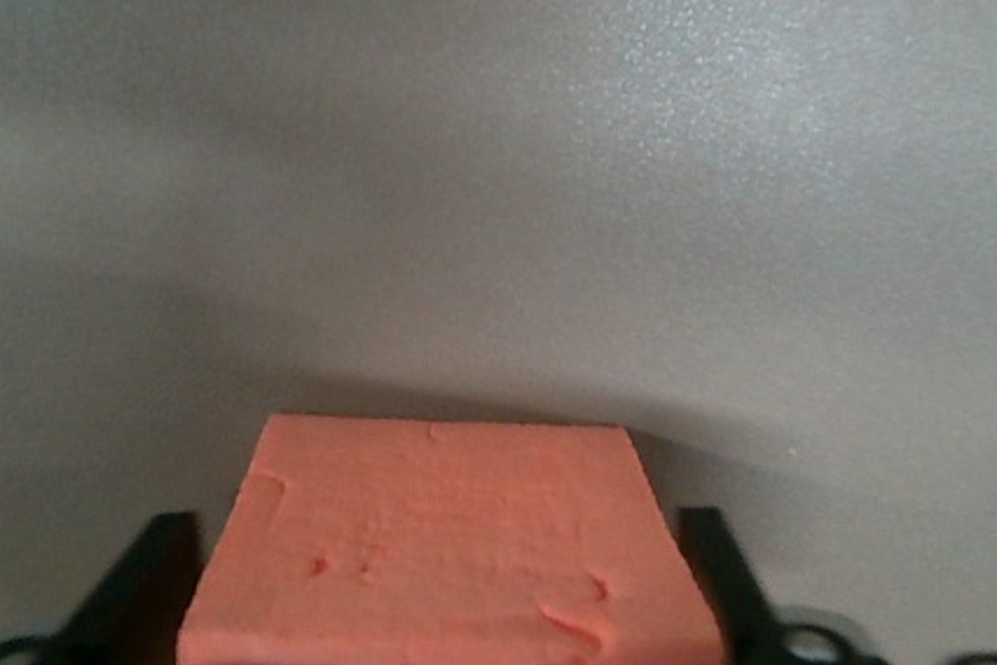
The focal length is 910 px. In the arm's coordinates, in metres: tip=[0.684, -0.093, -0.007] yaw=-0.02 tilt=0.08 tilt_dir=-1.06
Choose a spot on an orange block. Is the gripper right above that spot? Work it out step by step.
Orange block: at (436, 600)
Where the gripper would land: (442, 548)
Gap right in the image: about 0.001 m
Gap up in the image: about 0.022 m (measured parallel to the ground, though from here the point appears below the landing spot)
Image right, in the arm's axes = (cos(yaw), sin(yaw)) = (cos(-0.02), sin(-0.02)) = (1.000, -0.020)
Image up, in the arm's axes = (-sin(yaw), cos(yaw)) = (0.020, 1.000)
Move = gap right * image right + gap up * image up = 0.001 * (1.000, -0.020) + 0.022 * (0.020, 1.000) = (0.001, 0.022) m
New position = tip + move = (0.684, -0.093) + (0.001, 0.022) = (0.685, -0.071) m
Distance to move = sqrt(0.001^2 + 0.022^2) = 0.022 m
Lined up (within 0.02 m)? 0.022 >= 0.02, so no
